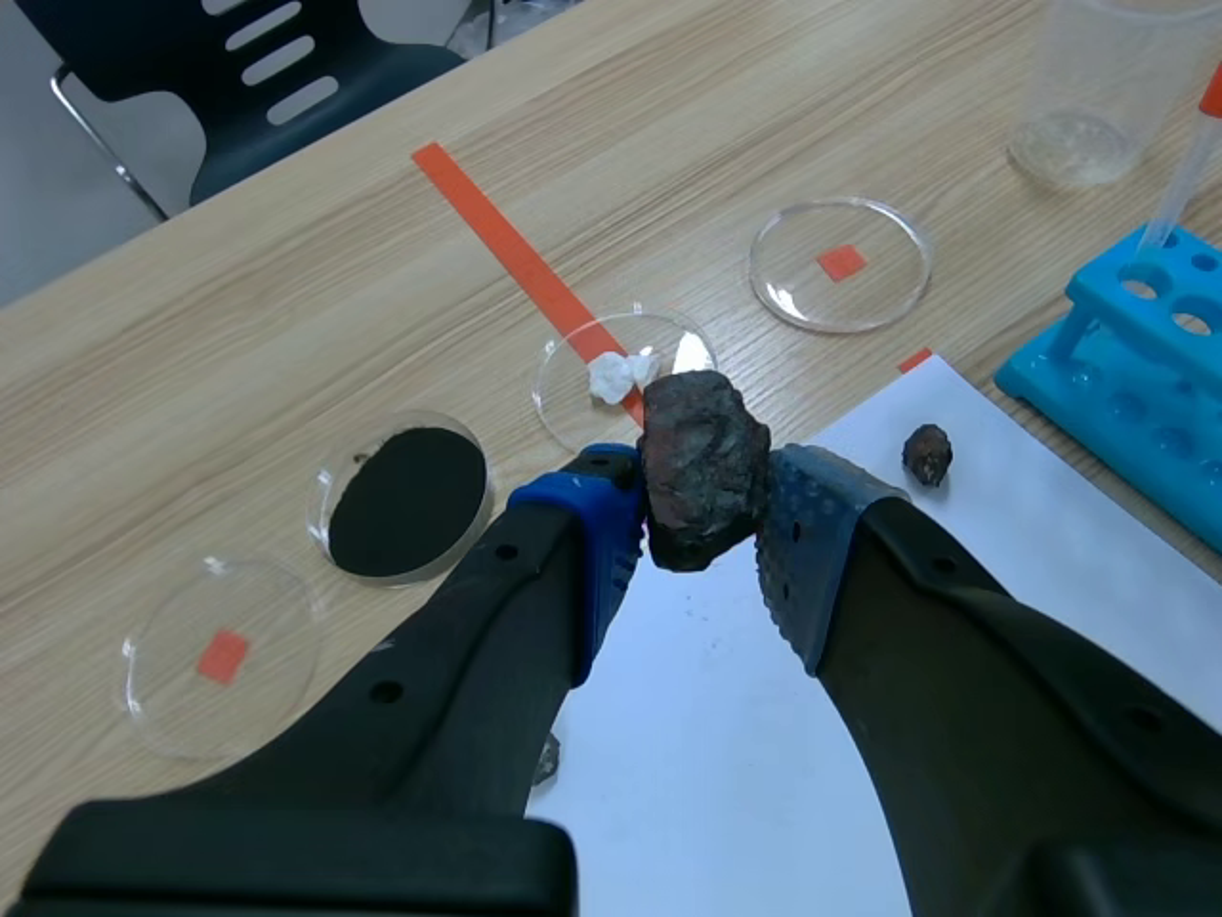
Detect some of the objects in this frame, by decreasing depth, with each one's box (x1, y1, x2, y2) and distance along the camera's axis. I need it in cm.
1. black chair: [17, 0, 464, 220], 77.2 cm
2. orange tape strip: [412, 143, 643, 426], 41.4 cm
3. orange tape strip: [815, 245, 867, 283], 37.8 cm
4. clear petri dish: [748, 197, 932, 332], 37.7 cm
5. clear petri dish: [531, 309, 718, 453], 35.9 cm
6. white crumpled piece: [626, 353, 661, 390], 34.8 cm
7. white crumpled piece: [588, 352, 636, 405], 34.7 cm
8. clear petri dish: [307, 411, 493, 586], 34.2 cm
9. clear plastic cup: [1008, 0, 1222, 187], 33.0 cm
10. orange tape strip: [197, 629, 250, 686], 32.0 cm
11. clear petri dish: [122, 556, 321, 758], 32.0 cm
12. blue test tube rack: [995, 227, 1222, 550], 30.2 cm
13. white paper sheet: [529, 357, 1222, 917], 27.4 cm

